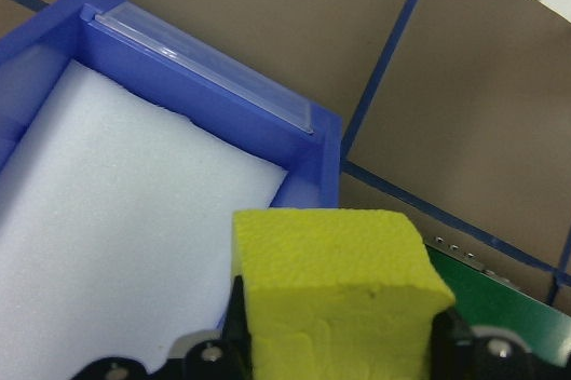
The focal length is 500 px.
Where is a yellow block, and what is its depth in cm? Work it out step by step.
Location: (347, 293)
Edge pixels: (245, 295), (452, 295)
Size in pixels = 452 − 245 = 207 px
Actual size ≈ 5.4 cm
Depth = focal length × actual size / size in pixels = 500 × 5.4 / 207 = 13.0 cm
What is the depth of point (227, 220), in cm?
35.1
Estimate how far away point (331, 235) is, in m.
0.151
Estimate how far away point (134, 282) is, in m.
0.330
